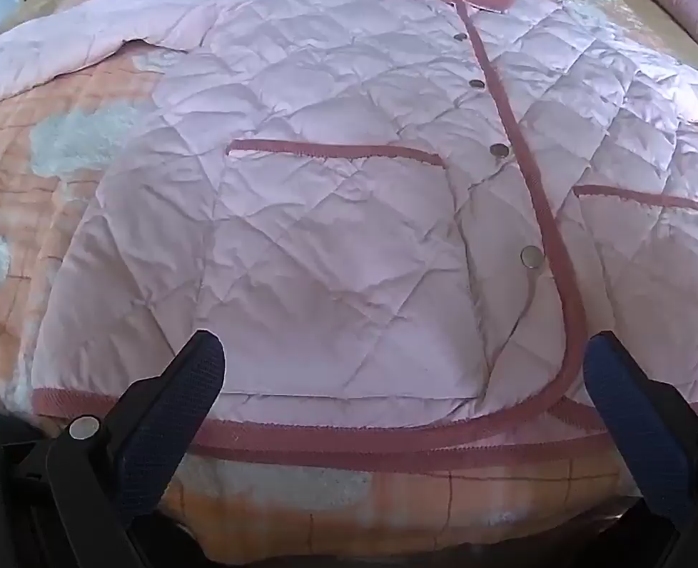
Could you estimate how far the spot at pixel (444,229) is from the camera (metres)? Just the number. 0.255
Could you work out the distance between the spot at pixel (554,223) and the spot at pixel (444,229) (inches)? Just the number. 3.3
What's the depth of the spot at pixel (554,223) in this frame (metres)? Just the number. 0.272
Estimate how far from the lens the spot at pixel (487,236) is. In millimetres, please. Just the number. 258
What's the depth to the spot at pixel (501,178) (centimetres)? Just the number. 28.9
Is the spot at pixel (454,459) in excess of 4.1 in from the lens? yes
